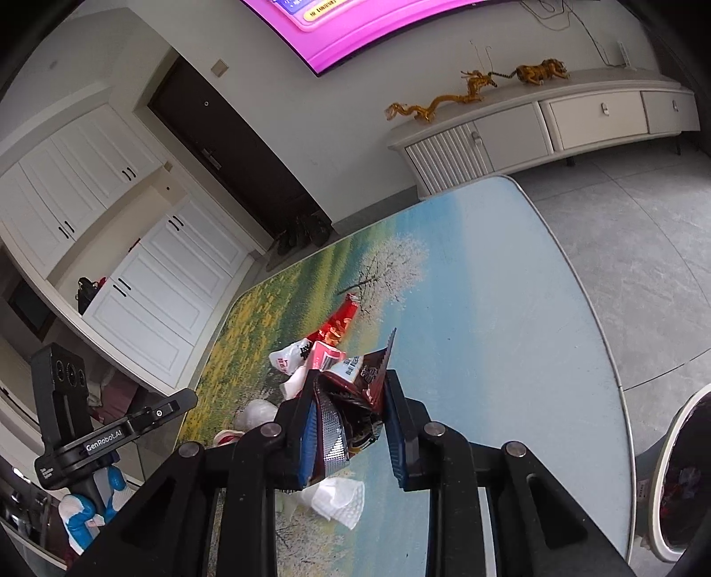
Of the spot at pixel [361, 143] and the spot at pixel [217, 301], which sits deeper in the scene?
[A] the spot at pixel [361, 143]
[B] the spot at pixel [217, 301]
[B]
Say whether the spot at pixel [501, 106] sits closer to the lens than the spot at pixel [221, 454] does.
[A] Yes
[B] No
[B]
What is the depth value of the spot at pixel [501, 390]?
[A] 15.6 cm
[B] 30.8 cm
[A]
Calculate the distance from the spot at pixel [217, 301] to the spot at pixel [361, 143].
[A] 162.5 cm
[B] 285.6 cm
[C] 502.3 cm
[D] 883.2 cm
[A]
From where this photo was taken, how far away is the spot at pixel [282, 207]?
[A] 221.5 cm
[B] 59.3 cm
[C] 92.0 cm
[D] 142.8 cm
[A]
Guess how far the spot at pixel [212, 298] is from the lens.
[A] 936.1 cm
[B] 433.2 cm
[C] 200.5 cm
[C]
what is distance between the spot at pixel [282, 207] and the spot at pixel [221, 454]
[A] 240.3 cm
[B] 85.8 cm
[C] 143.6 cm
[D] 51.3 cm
[A]
